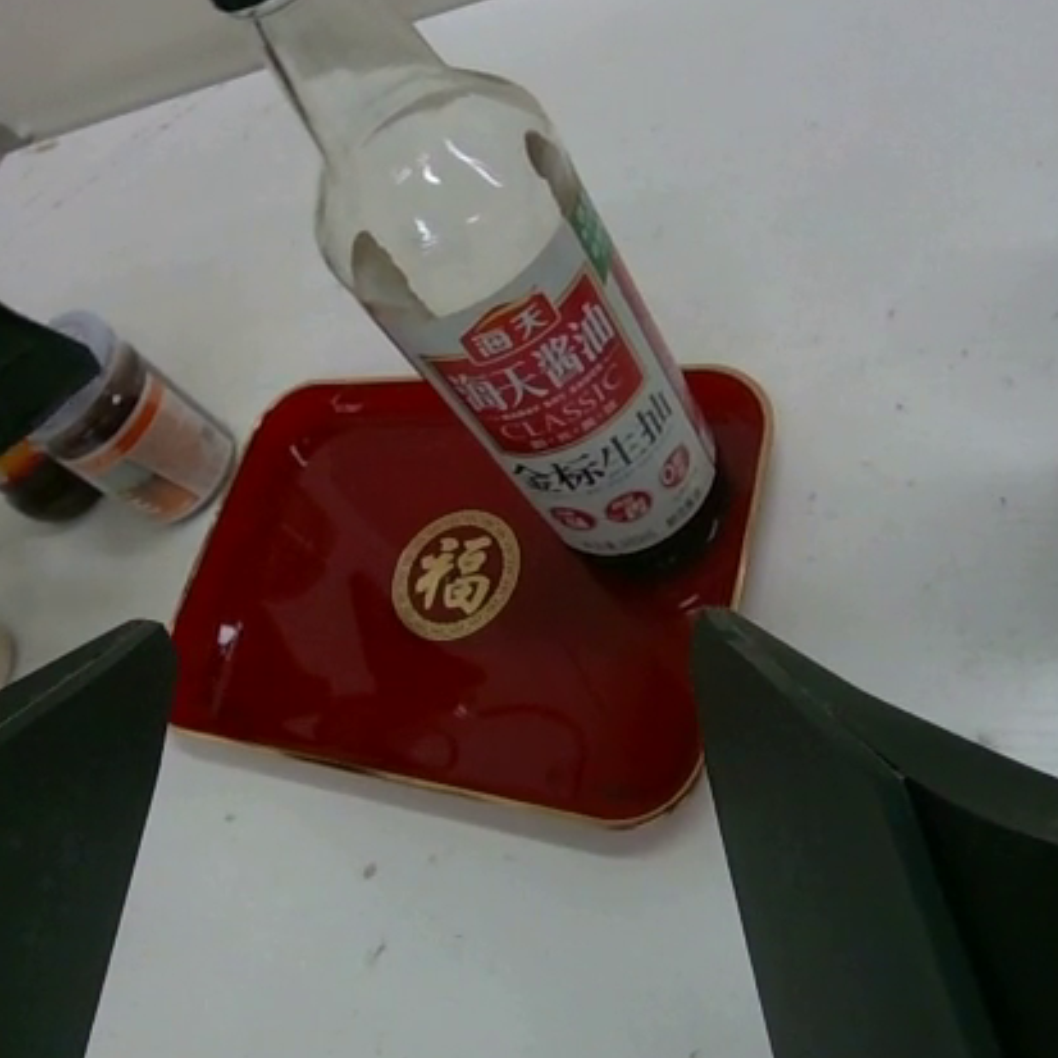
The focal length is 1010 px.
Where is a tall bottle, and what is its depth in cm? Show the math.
Position in the image: (462, 229)
Opposite edges: (330, 268), (560, 148)
Apparent span = √((560 − 330)² + (268 − 148)²) = 259 px
Physical span ≈ 6.2 cm
Depth = focal length × physical span / apparent span = 1010 × 6.2 / 259 = 24.2 cm
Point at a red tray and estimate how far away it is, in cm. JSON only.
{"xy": [546, 700], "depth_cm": 34.9}
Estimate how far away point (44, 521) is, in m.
0.535
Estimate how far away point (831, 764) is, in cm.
9.3
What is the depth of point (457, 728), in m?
0.361
